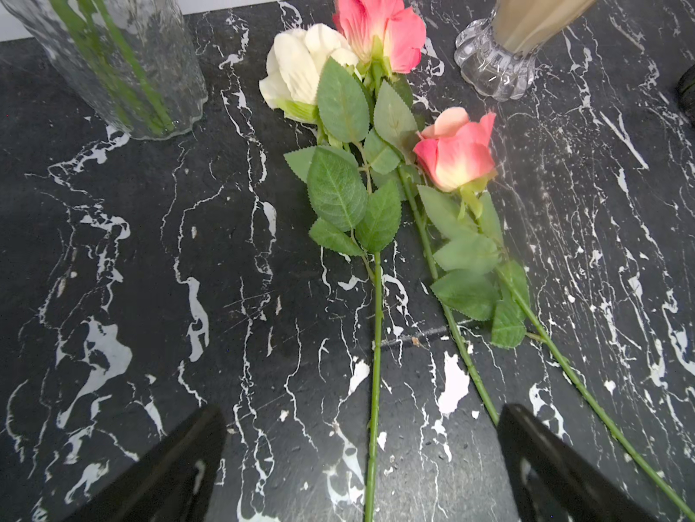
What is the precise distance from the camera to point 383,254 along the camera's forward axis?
237 millimetres

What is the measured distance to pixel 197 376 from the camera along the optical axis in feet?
0.640

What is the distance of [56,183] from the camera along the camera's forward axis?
0.689 feet

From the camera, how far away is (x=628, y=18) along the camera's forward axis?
365 millimetres

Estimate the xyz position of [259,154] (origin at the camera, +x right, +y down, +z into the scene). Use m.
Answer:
(-0.071, -0.081, 0.239)

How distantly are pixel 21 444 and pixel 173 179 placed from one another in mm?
168

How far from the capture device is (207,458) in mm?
83

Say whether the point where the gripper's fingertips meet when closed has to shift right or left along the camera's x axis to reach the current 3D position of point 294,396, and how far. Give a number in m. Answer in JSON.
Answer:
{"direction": "left", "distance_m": 0.041}

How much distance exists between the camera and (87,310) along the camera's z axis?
195 mm

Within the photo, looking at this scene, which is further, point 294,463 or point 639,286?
point 639,286

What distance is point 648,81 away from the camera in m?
0.342

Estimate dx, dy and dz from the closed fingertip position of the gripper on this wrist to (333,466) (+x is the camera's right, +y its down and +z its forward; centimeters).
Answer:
(-1.4, 7.7, 9.9)

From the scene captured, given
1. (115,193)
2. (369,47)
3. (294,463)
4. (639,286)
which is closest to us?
(294,463)

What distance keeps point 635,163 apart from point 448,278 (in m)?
0.276

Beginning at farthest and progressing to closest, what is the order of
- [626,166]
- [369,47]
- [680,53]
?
[680,53] > [626,166] > [369,47]

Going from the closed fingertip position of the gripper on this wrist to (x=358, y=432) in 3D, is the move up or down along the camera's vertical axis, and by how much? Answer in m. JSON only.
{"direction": "down", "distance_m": 0.061}

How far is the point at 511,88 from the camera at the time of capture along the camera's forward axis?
0.948 ft

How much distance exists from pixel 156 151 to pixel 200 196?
1.86 inches

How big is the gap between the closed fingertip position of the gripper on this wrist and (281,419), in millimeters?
121

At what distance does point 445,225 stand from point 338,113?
116 millimetres

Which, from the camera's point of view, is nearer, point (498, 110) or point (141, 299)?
point (141, 299)

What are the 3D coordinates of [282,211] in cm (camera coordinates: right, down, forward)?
(-5.0, -3.6, 23.1)

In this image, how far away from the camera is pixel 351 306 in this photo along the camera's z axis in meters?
0.222

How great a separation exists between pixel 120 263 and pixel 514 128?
0.359 metres

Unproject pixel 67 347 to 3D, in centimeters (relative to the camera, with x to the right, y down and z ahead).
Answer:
(-17.0, 4.9, 18.9)

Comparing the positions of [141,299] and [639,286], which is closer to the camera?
[141,299]

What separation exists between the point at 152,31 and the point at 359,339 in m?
0.216
